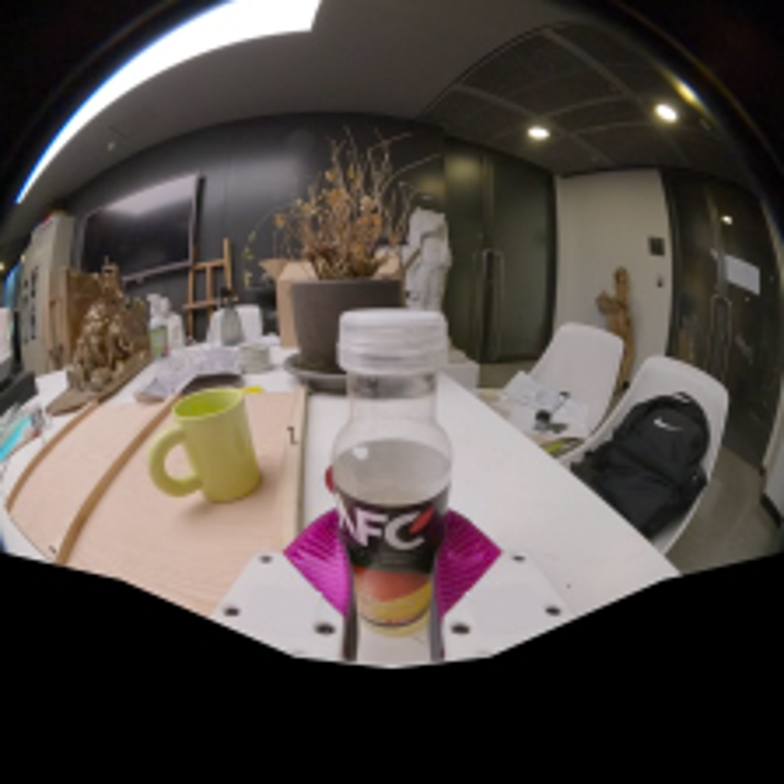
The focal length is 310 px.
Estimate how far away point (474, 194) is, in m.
2.784
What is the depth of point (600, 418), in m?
0.928
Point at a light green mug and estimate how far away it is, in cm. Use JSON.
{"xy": [215, 432], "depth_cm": 23.8}
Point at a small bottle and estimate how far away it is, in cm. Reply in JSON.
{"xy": [390, 460], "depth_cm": 9.1}
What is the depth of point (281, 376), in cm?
65.5
